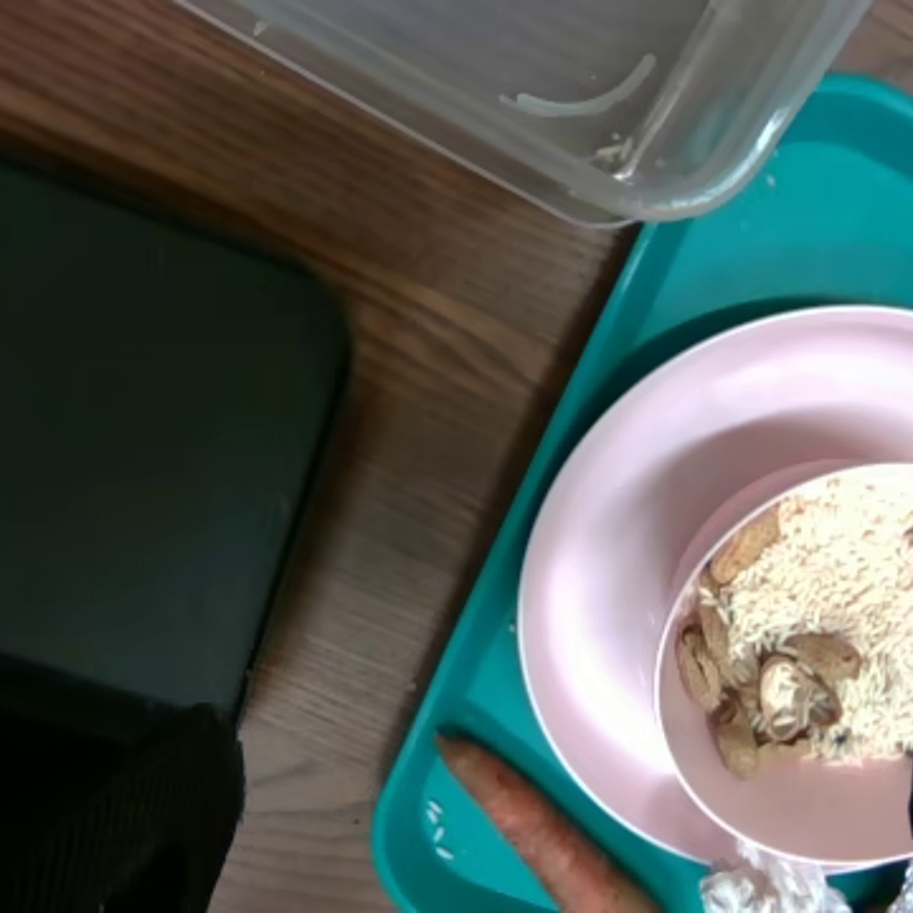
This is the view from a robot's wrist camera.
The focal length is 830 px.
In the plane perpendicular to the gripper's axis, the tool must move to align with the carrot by 0.01 meters left and 0.16 meters down.
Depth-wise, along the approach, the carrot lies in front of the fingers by 0.11 meters.
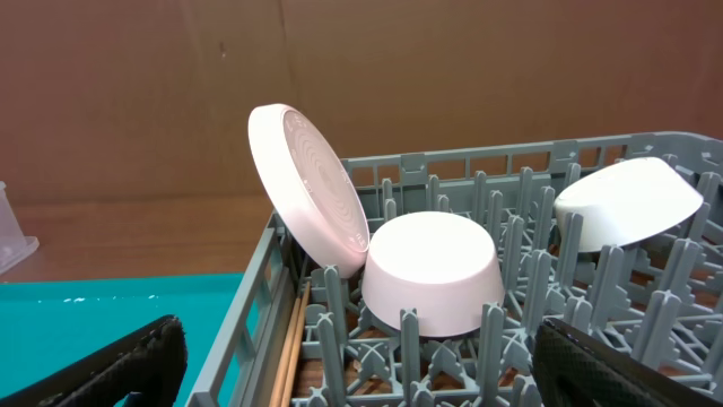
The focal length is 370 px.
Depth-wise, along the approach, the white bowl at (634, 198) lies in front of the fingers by 0.20 meters.
